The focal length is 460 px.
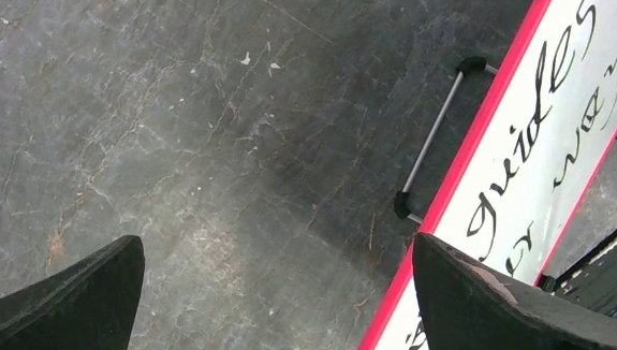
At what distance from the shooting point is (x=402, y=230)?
436 millimetres

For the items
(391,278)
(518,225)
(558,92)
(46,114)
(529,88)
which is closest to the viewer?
(529,88)

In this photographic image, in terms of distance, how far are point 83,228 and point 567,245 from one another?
0.456m

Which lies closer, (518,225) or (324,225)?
(518,225)

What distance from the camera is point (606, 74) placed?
1.099 feet

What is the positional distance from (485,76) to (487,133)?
0.234m

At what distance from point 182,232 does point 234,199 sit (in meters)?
0.055

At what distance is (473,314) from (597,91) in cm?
29.6

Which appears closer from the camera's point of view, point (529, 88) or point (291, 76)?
point (529, 88)

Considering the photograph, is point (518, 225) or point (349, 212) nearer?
point (518, 225)

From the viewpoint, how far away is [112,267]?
11.7 cm

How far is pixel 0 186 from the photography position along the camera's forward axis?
37.8 centimetres

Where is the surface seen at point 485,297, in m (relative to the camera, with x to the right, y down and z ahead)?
(0.036, 0.025, 0.097)

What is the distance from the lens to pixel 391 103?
0.422 metres

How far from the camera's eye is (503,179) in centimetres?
26.4

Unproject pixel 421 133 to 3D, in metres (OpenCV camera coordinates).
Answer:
(0.101, -0.037, 0.429)

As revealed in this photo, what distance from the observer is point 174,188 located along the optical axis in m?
0.401

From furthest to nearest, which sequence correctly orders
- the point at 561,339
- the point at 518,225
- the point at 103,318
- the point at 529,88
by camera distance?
the point at 518,225 → the point at 529,88 → the point at 103,318 → the point at 561,339

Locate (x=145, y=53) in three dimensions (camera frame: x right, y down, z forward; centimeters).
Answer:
(-13.8, -10.3, 38.5)

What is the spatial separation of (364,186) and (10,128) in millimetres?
309

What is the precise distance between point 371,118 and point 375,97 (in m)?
0.019

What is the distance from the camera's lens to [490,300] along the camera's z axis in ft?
0.311

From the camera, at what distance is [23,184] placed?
0.381 m
